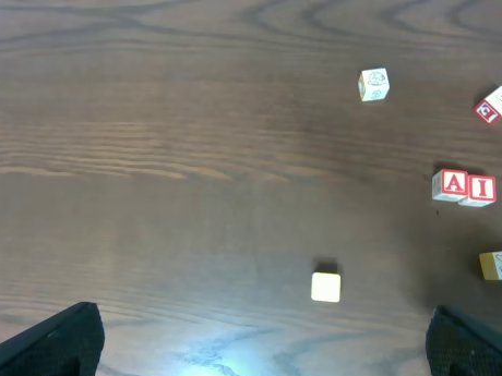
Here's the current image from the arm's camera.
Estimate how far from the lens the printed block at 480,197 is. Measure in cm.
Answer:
39.9 cm
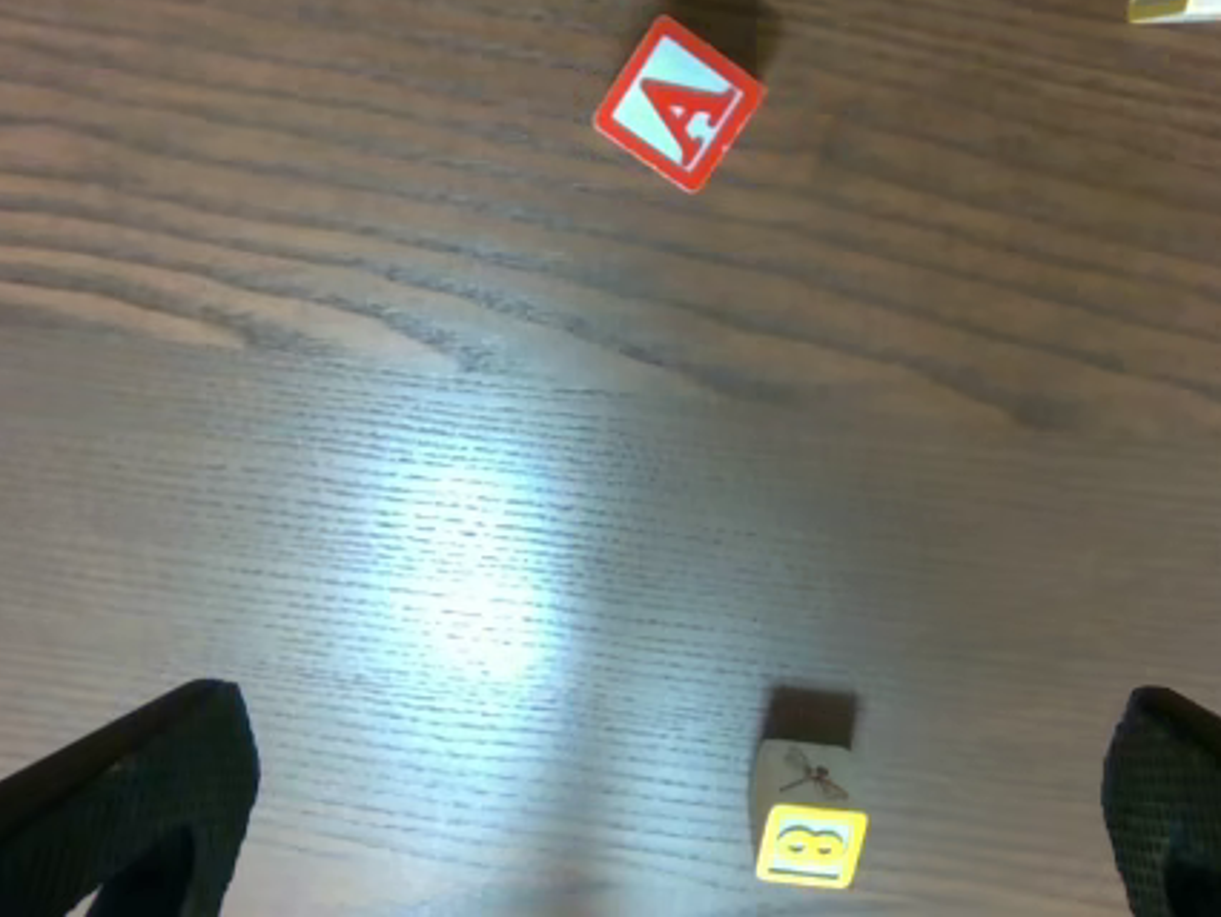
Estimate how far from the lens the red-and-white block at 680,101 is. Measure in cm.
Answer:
21.4 cm
